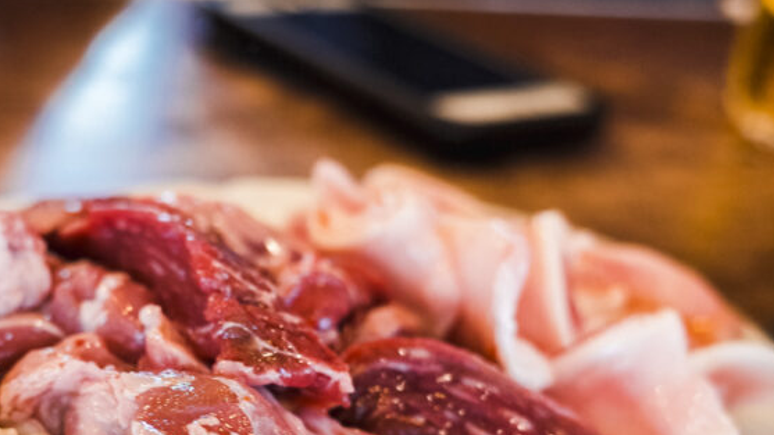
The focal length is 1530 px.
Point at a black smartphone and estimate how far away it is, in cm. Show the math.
Position in the image: (417, 75)
Edge pixels: (206, 7), (594, 129)
Size in the image = sqrt((594 - 206)^2 + (129 - 7)^2) = 407 px
True size: about 12.5 cm
Distance = focal length * true size / size in the image = 1530 * 12.5 / 407 = 47.0 cm
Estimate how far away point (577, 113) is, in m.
0.465
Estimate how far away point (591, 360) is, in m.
0.285
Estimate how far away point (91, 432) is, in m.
0.249
